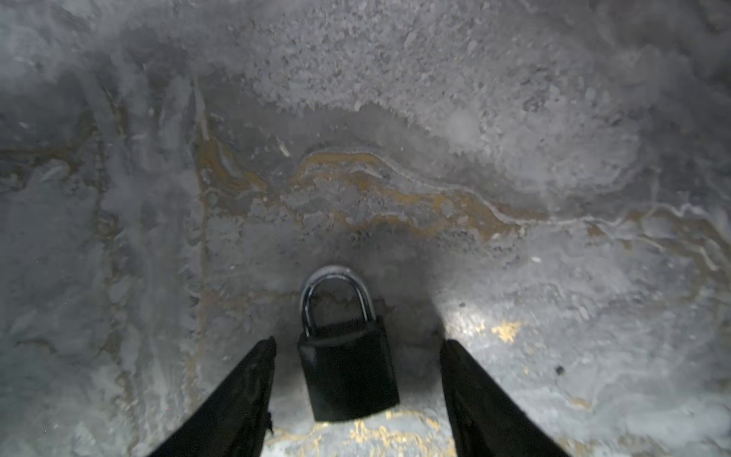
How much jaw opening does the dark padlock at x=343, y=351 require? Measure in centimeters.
3.1 centimeters

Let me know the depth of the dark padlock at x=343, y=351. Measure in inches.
3.5 inches

